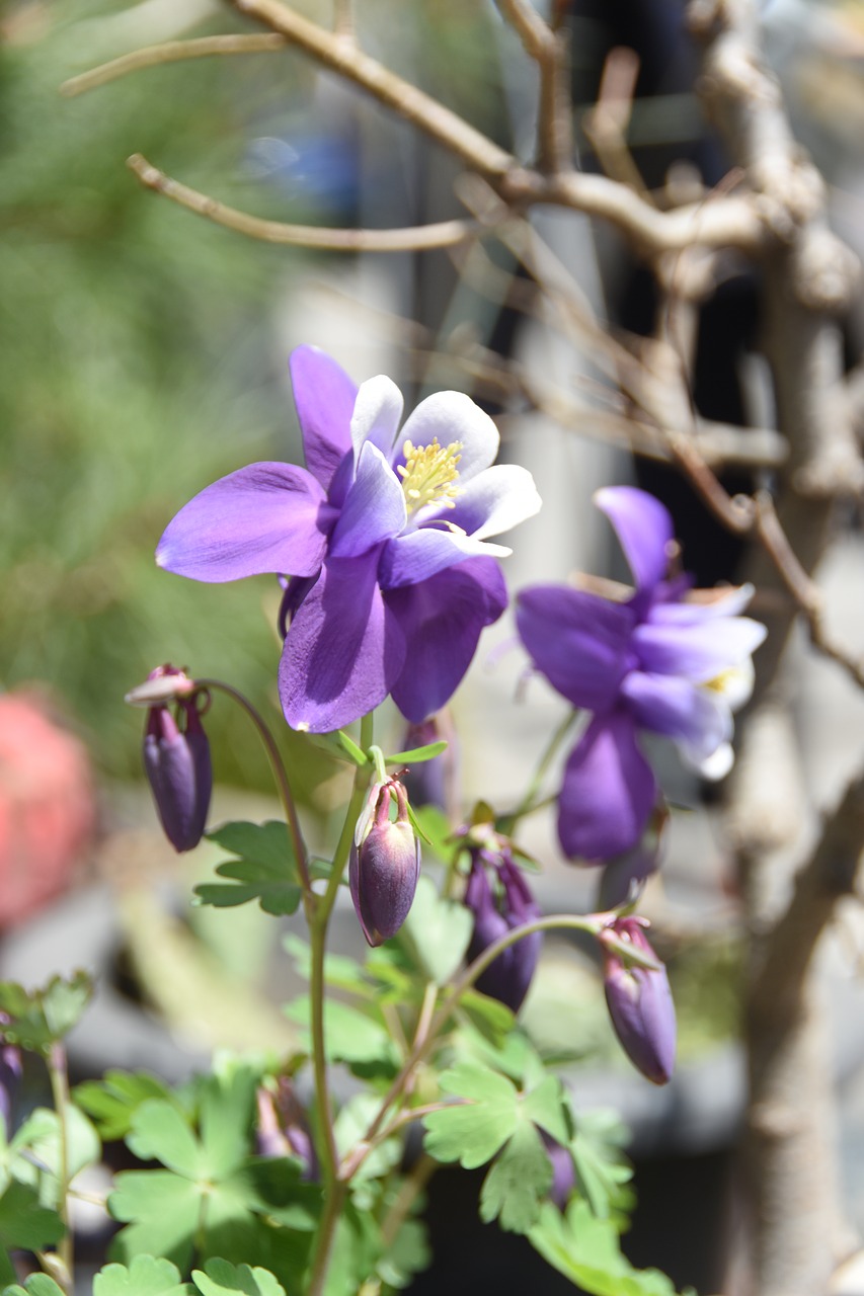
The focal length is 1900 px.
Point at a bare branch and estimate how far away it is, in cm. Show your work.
Position in the image: (300, 234)
Opposite edges: (126, 163), (474, 236)
Size in the image = √((474 − 126)² + (236 − 163)²) = 356 px
Actual size ≈ 6.4 cm
Distance from the camera = focal length × actual size ÷ size in the image = 1900 × 6.4 ÷ 356 = 34.2 cm
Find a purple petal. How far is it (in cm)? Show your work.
Position in the image: (340, 649)
Opposite edges: (317, 732), (368, 554)
Size in the image = √((368 − 317)² + (732 − 554)²) = 185 px
Actual size ≈ 2.4 cm
Distance from the camera = focal length × actual size ÷ size in the image = 1900 × 2.4 ÷ 185 = 24.6 cm
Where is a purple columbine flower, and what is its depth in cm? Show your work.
Position in the image: (366, 543)
Opposite edges: (337, 727), (384, 378)
Size in the image = √((384 − 337)² + (727 − 378)²) = 352 px
Actual size ≈ 4.8 cm
Distance from the camera = focal length × actual size ÷ size in the image = 1900 × 4.8 ÷ 352 = 25.9 cm
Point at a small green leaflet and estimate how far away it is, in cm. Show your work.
Position in the image: (472, 1116)
Opposite edges: (449, 1160), (495, 1072)
Size in the image = √((495 − 449)² + (1160 − 1072)²) = 99 px
Actual size ≈ 1.4 cm
Distance from the camera = focal length × actual size ÷ size in the image = 1900 × 1.4 ÷ 99 = 26.9 cm
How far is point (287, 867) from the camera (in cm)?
27.0
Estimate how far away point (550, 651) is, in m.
0.295
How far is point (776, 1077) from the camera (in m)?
0.381
